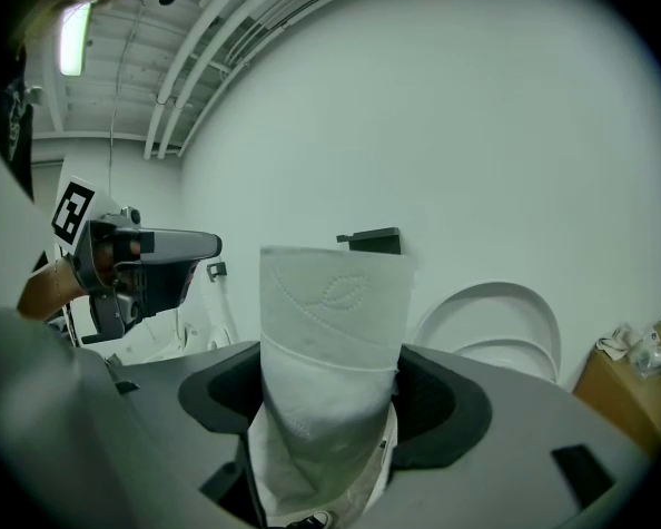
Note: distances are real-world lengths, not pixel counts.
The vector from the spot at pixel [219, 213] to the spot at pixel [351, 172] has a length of 38.7 in.
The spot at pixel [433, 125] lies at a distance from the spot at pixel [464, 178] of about 7.5 in.
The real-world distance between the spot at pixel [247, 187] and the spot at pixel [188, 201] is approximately 47.5 in.
